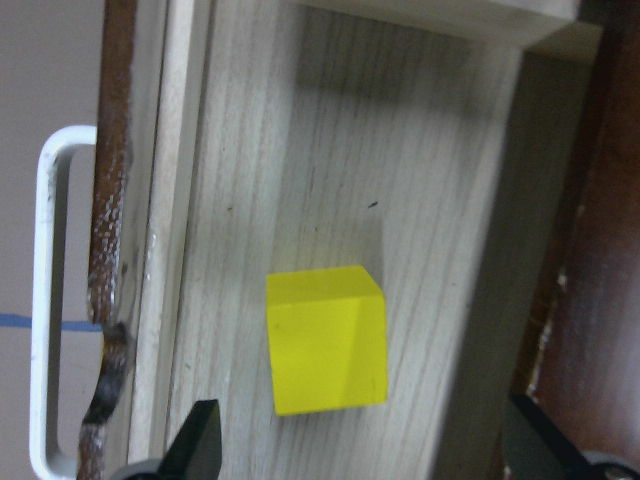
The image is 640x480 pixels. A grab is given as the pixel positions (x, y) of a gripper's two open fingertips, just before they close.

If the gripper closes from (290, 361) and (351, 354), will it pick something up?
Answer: No

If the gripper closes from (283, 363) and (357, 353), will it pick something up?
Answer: No

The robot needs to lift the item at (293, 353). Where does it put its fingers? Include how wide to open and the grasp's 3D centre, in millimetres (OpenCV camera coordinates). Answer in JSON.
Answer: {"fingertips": [[245, 334], [391, 321]], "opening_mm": 71, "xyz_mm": [-1, 41, 222]}

